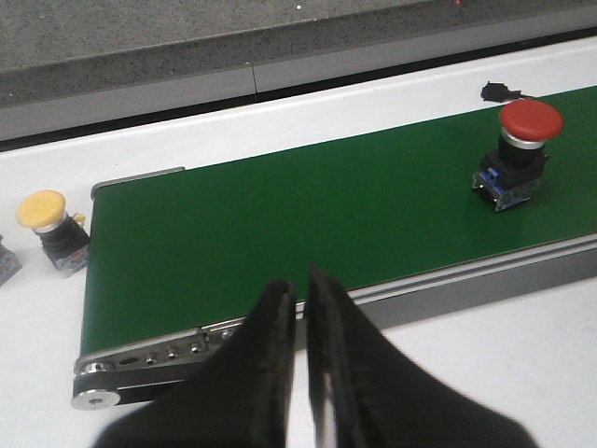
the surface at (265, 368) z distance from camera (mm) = 71
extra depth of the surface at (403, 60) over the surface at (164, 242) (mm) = 230
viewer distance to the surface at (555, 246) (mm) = 325
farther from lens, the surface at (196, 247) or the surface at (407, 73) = surface at (407, 73)
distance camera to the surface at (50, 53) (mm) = 480
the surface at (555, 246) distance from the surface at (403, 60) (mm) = 330
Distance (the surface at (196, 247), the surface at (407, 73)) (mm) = 387
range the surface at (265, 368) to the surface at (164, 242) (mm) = 290
